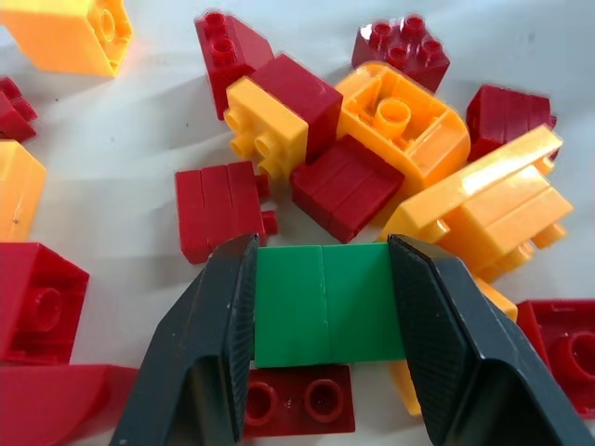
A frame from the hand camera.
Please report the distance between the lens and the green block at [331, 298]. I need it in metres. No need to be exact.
In camera coordinates, the green block at [331, 298] has a depth of 0.10 meters.
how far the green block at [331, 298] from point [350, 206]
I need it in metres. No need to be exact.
Straight-line distance, the green block at [331, 298] to point [350, 206]: 0.04 meters.
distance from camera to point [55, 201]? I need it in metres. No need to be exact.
By my estimate, point [55, 201] is 0.14 meters from the camera.
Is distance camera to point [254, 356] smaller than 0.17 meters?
Yes.
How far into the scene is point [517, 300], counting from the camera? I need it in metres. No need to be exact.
Along the camera's viewing axis, point [517, 300] is 0.12 meters out.
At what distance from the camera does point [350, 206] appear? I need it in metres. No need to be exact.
The picture puts point [350, 206] at a depth of 0.12 meters.
